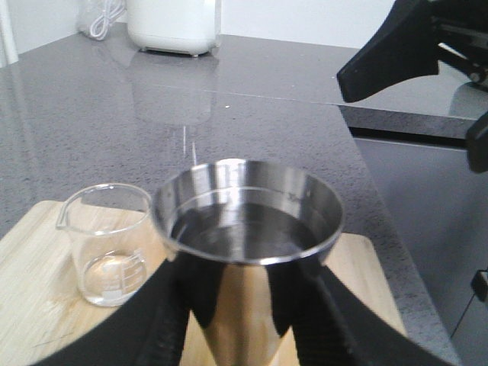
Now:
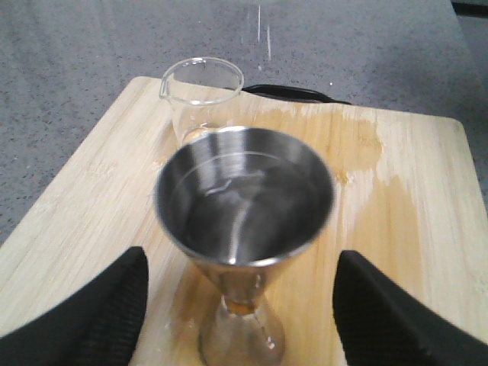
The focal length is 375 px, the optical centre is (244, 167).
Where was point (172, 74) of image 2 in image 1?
[75, 201]
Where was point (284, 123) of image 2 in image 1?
hidden
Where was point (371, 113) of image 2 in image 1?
hidden
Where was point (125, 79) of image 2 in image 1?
[29, 203]
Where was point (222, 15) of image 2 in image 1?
[142, 137]
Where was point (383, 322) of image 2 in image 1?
on the gripper
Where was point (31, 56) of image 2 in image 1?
out of view
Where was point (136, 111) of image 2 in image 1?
[35, 240]
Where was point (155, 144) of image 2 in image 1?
[52, 279]
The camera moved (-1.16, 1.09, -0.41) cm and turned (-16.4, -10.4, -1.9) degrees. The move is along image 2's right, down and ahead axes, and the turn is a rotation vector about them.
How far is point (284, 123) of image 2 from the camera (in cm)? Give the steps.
Same point in image 1: hidden, so can't triangulate
Estimated depth ≈ 29.9 cm
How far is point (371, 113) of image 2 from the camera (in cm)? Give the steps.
Same point in image 1: hidden, so can't triangulate
Estimated depth ≈ 30.8 cm
